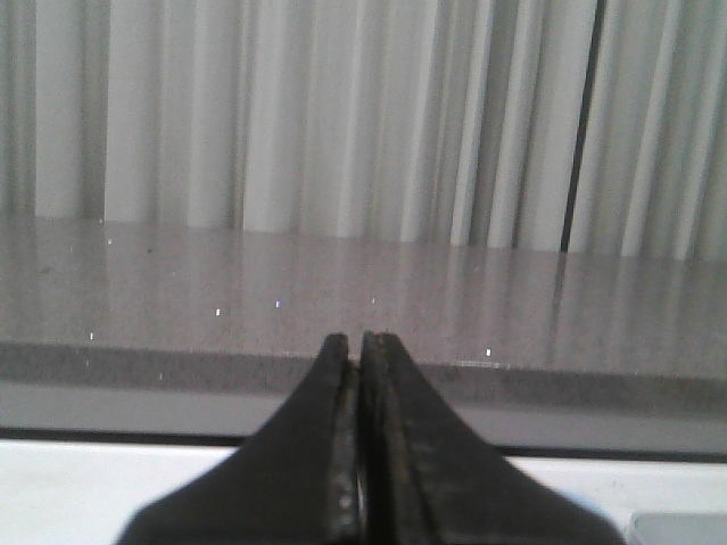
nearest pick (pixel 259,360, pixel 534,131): pixel 259,360
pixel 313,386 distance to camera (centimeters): 10
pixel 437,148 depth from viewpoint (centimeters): 115
